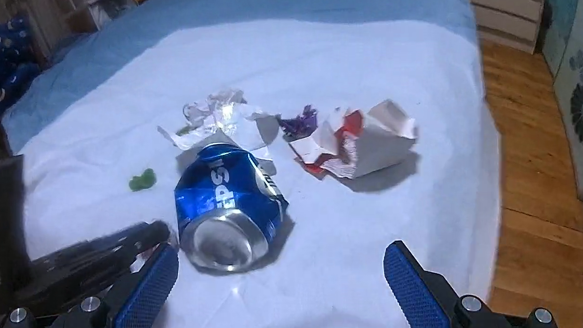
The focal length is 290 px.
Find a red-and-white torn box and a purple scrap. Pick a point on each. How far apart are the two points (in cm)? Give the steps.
Red-and-white torn box: pixel (355, 142), depth ≈ 26.4 cm
Purple scrap: pixel (301, 121), depth ≈ 35.4 cm
Gap in the image plane ≈ 5.6 cm
Depth gap = 35.4 − 26.4 = 9.0 cm
Total distance = √(gap in the image plane² + depth gap²) = √(5.6² + 9.0²) = 10.6 cm
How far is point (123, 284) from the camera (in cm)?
8.1
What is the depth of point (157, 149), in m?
0.411
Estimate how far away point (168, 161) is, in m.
0.382
